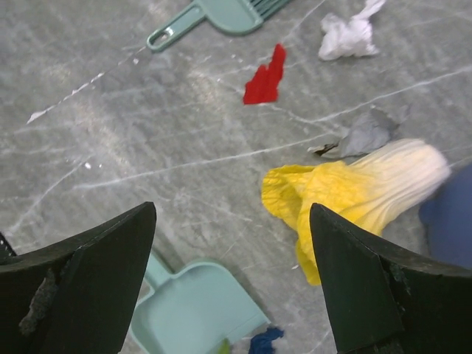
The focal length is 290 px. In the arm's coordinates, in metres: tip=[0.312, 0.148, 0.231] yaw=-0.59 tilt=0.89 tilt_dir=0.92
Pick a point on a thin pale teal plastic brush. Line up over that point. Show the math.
Thin pale teal plastic brush: pixel (237, 18)
Where the gripper would land: (227, 192)
Offset right in the picture ≈ 0.011 m
Offset up in the picture ≈ 0.219 m
Picture right, in the arm's axes = (cos(yaw), sin(yaw)) = (cos(-0.59), sin(-0.59)) = (0.831, -0.556)
Picture up, in the arm's axes = (-sin(yaw), cos(yaw)) = (0.556, 0.831)
Move = offset right · picture right + offset up · picture up = 0.011 · (0.831, -0.556) + 0.219 · (0.556, 0.831) = (0.131, 0.176) m
New position = tip + move = (0.312, 0.148) + (0.131, 0.176) = (0.443, 0.324) m
Distance to move = √(0.131² + 0.176²) = 0.219 m
Lined up already (within 0.02 m)? 0.219 ≥ 0.02, so no
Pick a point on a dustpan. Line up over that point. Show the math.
Dustpan: pixel (195, 307)
Where the gripper would land: (227, 192)
Offset right in the picture ≈ -0.040 m
Offset up in the picture ≈ -0.146 m
Picture right, in the arm's axes = (cos(yaw), sin(yaw)) = (cos(-0.59), sin(-0.59)) = (0.831, -0.556)
Picture up, in the arm's axes = (-sin(yaw), cos(yaw)) = (0.556, 0.831)
Move = offset right · picture right + offset up · picture up = -0.040 · (0.831, -0.556) + (-0.146) · (0.556, 0.831) = (-0.114, -0.099) m
New position = tip + move = (0.312, 0.148) + (-0.114, -0.099) = (0.198, 0.049) m
Distance to move = √((-0.114)² + (-0.099)²) = 0.151 m
Lined up already (within 0.02 m)? 0.151 ≥ 0.02, so no
